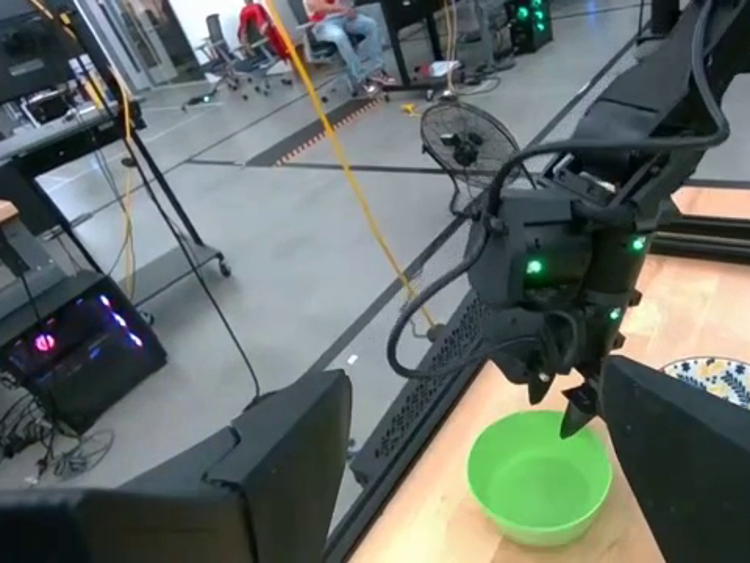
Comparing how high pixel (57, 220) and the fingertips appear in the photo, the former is higher.
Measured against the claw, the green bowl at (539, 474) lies right.
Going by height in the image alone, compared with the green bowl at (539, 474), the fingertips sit higher.
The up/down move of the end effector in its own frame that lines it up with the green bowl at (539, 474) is 10 inches down.
